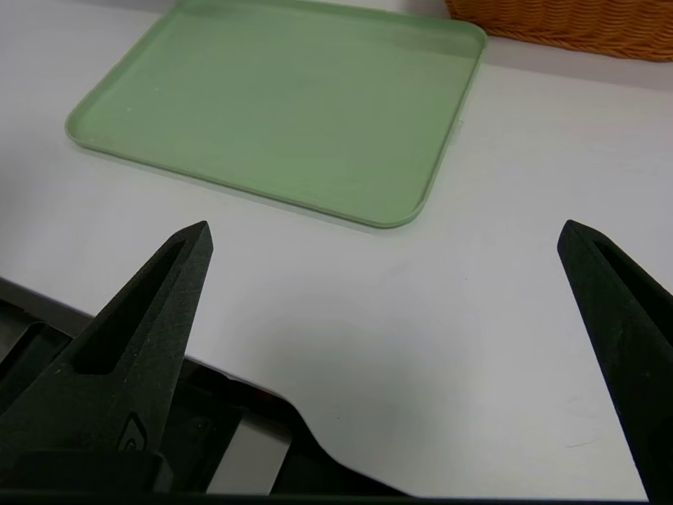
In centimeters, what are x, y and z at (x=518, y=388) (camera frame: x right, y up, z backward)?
(11.8, -8.8, -29.0)

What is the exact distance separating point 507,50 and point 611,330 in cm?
44.1

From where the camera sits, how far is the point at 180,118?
46.1cm

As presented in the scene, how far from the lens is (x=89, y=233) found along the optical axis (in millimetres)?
402

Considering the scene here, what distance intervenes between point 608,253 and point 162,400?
99mm

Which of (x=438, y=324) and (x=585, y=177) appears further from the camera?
(x=585, y=177)

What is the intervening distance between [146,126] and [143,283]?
16.57 inches

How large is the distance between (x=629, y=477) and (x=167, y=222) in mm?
380

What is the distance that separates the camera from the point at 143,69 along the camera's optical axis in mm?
511

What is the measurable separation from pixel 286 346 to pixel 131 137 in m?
0.279

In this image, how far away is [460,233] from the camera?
0.354 meters

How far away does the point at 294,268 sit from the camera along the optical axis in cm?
35.7

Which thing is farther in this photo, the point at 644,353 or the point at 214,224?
the point at 214,224

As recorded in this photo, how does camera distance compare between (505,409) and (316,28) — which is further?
(316,28)

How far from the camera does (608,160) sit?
0.372 metres

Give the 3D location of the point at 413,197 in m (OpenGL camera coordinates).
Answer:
(0.064, 0.046, -0.376)

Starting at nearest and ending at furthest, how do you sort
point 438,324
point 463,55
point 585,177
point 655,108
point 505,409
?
point 505,409 < point 438,324 < point 585,177 < point 655,108 < point 463,55

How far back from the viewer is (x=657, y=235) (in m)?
0.332

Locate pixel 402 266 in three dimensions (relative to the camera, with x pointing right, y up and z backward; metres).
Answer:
(0.050, -0.010, -0.346)

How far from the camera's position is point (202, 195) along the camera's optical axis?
0.407 m

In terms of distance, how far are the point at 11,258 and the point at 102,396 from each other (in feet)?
1.362

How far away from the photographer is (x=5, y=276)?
39.0 centimetres

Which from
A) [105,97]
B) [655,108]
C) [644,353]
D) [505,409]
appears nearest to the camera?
[644,353]
